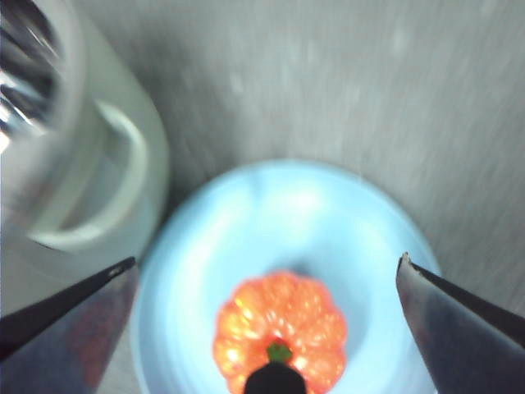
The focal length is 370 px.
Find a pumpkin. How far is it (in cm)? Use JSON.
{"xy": [280, 329], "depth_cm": 19.9}
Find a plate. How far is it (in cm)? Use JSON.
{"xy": [279, 213], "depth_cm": 28.1}
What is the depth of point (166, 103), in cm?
33.1
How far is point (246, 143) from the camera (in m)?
0.308
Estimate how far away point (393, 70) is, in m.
0.314
